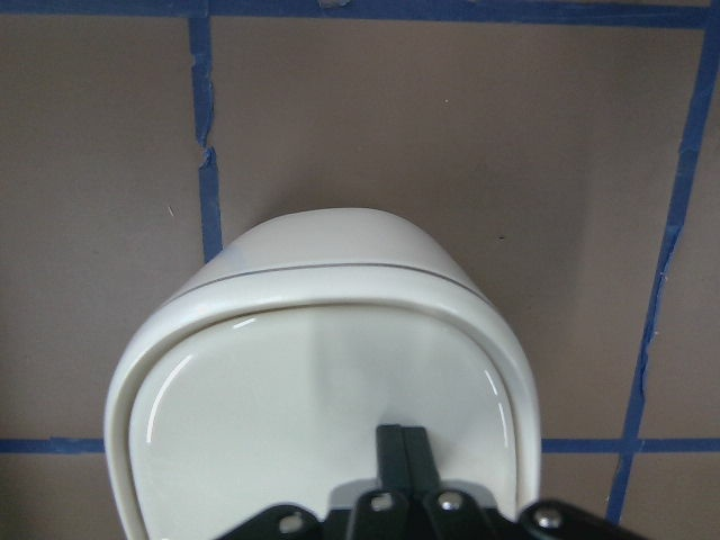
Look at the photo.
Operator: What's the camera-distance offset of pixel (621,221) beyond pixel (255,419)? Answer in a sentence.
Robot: Taking pixel (255,419) as the reference, pixel (621,221) is farther away by 12.1 cm.
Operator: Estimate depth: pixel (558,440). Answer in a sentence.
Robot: From where the picture was taken, pixel (558,440) is about 31.3 cm away.
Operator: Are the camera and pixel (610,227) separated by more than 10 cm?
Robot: Yes.
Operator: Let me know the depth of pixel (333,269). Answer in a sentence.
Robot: From the lens, pixel (333,269) is about 14.7 cm away.
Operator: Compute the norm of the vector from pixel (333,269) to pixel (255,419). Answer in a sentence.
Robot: The distance separating pixel (333,269) and pixel (255,419) is roughly 5.0 cm.
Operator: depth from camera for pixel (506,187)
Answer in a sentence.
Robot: Along the camera's viewing axis, pixel (506,187) is 26.6 cm out.
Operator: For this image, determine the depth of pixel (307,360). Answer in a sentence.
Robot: Seen from the camera, pixel (307,360) lies at a depth of 14.7 cm.
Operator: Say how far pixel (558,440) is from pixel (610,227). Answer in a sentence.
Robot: In the real scene, pixel (558,440) and pixel (610,227) are separated by 13.2 cm, point to point.
